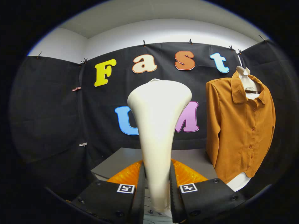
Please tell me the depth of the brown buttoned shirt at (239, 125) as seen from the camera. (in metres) Roughly 0.29 metres from the viewpoint.
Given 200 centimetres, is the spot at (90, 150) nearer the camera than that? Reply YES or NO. YES
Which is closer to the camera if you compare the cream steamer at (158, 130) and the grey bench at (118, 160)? The cream steamer is the nearer one.
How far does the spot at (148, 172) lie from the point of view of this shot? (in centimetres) Maybe 10 centimetres.
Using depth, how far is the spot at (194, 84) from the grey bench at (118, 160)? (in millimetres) approx 898 millimetres
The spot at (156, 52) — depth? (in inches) The spot at (156, 52) sits about 35 inches away.
